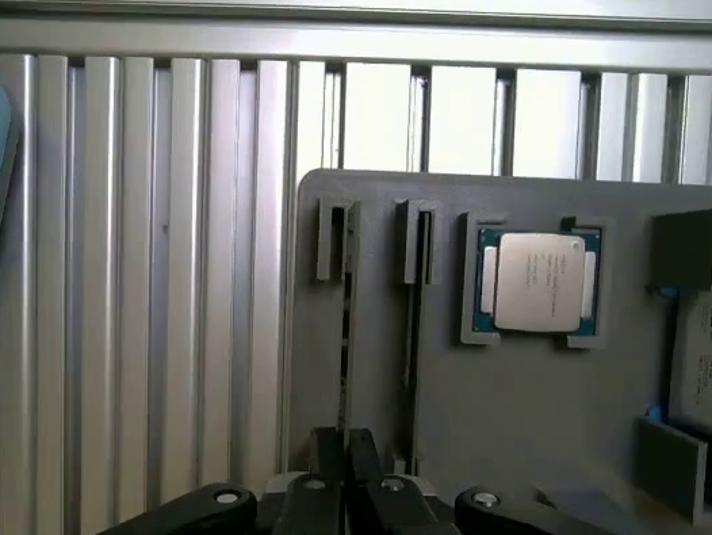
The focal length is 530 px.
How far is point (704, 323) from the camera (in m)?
0.218
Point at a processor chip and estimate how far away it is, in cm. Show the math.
Position in the image: (539, 291)
Endpoints: (539, 331), (542, 234)
Apparent size = √((542 - 539)² + (331 - 234)²) = 97 px
Physical size ≈ 4.2 cm
Depth = focal length · physical size / apparent size = 530 · 4.2 / 97 = 22.9 cm
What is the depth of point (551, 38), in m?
0.245
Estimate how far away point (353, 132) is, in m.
0.247
